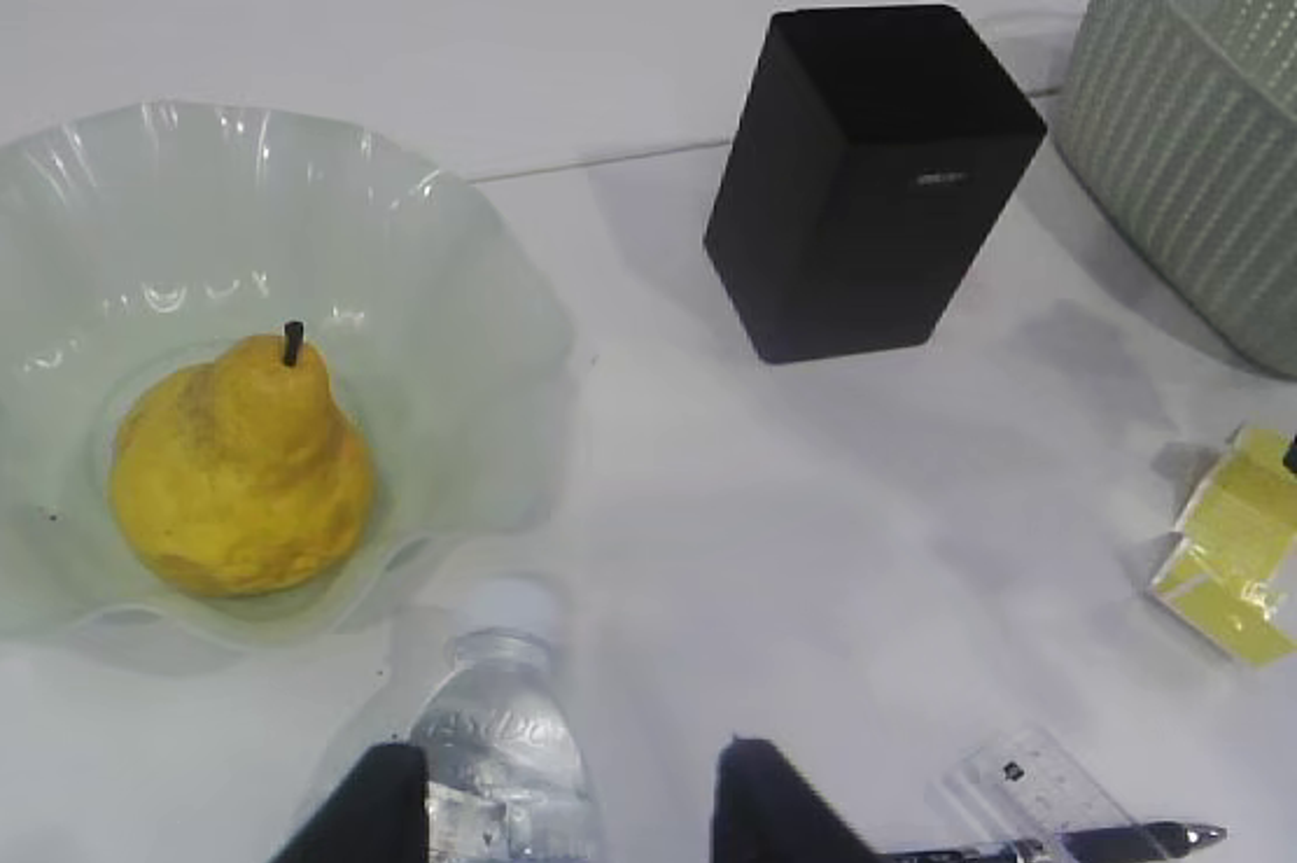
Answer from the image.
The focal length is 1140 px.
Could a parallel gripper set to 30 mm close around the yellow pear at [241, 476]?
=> No.
